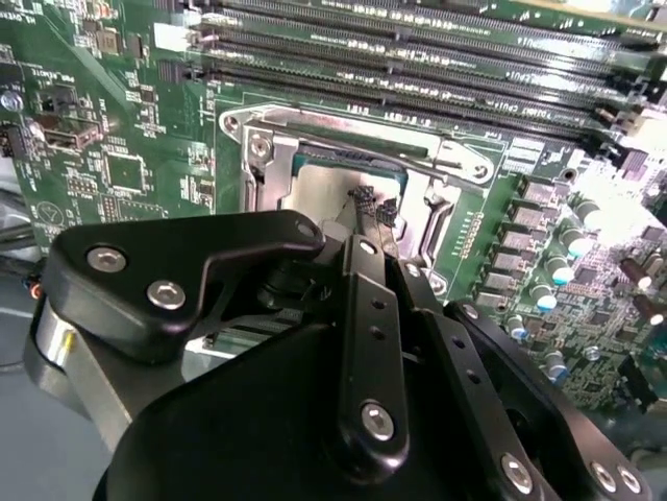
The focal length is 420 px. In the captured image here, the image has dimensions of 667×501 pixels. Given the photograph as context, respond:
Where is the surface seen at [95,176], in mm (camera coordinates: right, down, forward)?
(-100, -30, 174)

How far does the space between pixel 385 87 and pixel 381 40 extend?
0.015 meters

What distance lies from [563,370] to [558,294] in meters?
0.040

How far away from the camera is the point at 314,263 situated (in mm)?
113

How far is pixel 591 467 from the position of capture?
0.251 ft

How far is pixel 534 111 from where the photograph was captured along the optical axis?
5.43 inches

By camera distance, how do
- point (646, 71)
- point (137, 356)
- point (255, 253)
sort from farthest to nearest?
1. point (646, 71)
2. point (255, 253)
3. point (137, 356)

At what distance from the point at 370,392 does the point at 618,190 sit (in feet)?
0.453

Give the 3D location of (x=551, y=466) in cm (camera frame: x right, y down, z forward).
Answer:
(4.4, 4.4, 8.2)

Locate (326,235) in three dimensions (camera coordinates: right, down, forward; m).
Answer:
(-0.002, -0.004, 0.128)

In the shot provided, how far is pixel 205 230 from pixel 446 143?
0.094m

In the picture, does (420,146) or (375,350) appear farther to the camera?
(420,146)

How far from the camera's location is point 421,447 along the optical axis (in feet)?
0.231

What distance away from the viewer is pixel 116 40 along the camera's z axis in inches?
5.56

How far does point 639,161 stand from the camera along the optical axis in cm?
12.7

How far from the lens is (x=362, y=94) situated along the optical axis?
0.141m

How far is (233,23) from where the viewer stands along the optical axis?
132mm

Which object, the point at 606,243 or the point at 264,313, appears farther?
the point at 606,243

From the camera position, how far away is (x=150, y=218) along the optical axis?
0.183 m

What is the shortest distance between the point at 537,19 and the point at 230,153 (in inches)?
4.44

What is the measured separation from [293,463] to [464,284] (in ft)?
0.457

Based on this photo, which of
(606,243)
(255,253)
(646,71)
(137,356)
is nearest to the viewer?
(137,356)

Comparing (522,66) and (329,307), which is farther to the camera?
(522,66)
